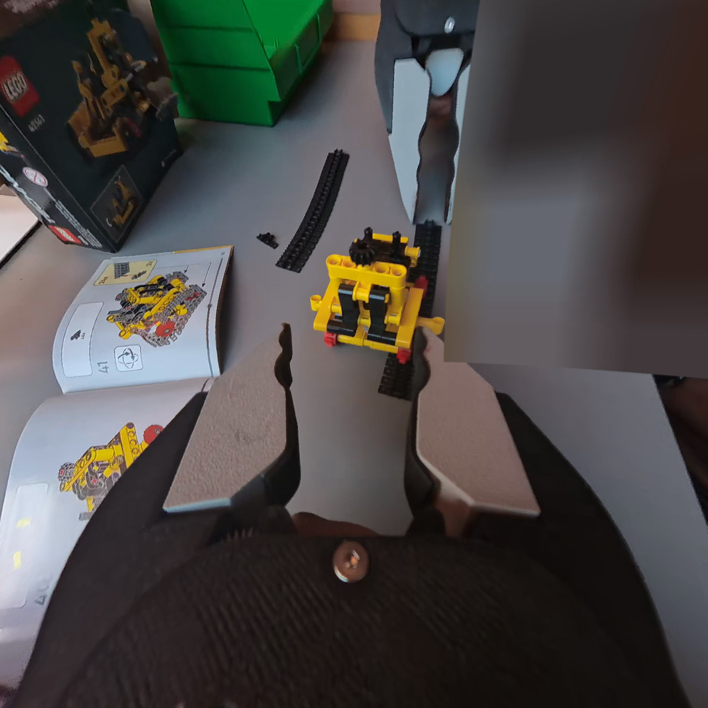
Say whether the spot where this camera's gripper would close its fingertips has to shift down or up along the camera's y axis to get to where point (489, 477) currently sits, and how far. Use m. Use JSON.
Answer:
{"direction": "down", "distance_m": 0.043}

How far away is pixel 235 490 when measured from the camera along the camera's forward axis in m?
0.064

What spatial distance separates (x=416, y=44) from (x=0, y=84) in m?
0.242

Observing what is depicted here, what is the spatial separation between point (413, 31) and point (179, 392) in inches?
10.73

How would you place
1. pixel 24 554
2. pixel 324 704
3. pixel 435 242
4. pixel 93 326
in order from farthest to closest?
pixel 435 242
pixel 93 326
pixel 24 554
pixel 324 704

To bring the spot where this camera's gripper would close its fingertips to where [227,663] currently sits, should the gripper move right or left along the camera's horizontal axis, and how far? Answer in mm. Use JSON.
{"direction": "left", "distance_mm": 17}

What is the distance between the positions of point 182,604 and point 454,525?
5.3 cm

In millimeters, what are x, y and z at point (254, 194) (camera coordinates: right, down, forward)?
(-93, -148, 276)

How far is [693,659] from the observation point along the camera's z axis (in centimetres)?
12.8

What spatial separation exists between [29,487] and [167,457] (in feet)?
0.513

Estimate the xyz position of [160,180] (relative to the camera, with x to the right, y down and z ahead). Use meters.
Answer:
(-0.186, -0.167, 0.286)

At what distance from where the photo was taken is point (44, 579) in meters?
0.141

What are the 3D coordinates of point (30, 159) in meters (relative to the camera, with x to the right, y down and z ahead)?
(-0.194, -0.117, 0.178)

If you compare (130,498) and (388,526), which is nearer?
(130,498)

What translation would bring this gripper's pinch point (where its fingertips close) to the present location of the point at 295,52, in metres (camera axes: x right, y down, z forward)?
(-0.060, -0.292, 0.150)

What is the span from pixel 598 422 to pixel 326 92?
0.435 m

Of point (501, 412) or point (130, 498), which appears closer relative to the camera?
point (130, 498)

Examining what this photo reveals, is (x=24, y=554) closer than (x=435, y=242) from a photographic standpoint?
Yes

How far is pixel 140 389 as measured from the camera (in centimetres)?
18.7

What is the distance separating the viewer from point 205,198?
0.906ft

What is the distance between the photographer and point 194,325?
0.195m

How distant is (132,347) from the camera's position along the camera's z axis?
190 millimetres

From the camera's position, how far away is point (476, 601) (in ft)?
0.149

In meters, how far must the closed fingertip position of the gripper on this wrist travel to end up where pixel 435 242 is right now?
0.134

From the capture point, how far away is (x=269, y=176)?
0.944ft

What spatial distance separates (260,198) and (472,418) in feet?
0.908

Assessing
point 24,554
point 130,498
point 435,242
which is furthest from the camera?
point 435,242
